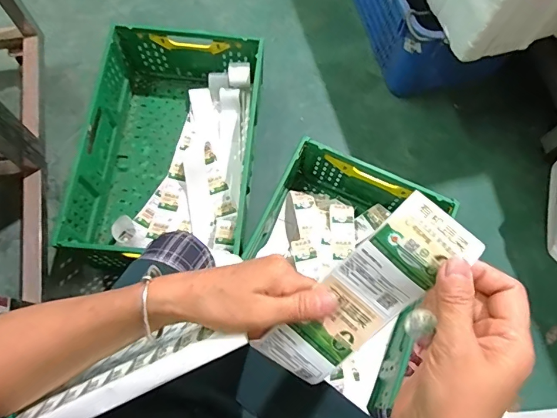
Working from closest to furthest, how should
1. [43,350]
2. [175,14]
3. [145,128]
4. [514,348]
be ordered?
[514,348] → [43,350] → [145,128] → [175,14]

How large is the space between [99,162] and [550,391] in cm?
126.2

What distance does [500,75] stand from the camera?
1218 millimetres

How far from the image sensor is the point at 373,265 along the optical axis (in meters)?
0.288

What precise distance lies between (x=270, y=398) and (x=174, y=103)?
2.952 feet

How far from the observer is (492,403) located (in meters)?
0.229

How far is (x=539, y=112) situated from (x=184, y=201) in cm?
106.0

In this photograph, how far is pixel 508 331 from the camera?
0.243m

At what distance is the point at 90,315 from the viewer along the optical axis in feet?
1.019

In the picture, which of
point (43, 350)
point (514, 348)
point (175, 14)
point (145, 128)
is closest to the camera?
point (514, 348)

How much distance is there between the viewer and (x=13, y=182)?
106.2 centimetres

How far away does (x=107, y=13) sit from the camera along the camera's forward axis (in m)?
1.316

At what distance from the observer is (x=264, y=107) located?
1212 millimetres

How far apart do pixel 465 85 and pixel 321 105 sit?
44.9cm

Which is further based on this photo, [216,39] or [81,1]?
[81,1]

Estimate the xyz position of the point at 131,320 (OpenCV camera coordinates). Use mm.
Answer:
(-111, 84, 308)

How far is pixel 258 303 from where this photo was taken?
0.289 metres

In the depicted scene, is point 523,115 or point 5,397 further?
point 523,115

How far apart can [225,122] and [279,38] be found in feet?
1.252

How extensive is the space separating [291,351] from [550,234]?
42.96 inches

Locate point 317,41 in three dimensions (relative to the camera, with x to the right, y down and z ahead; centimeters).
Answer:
(12.9, -55.2, 134.8)

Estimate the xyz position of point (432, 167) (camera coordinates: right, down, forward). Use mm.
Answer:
(456, -125, 1209)
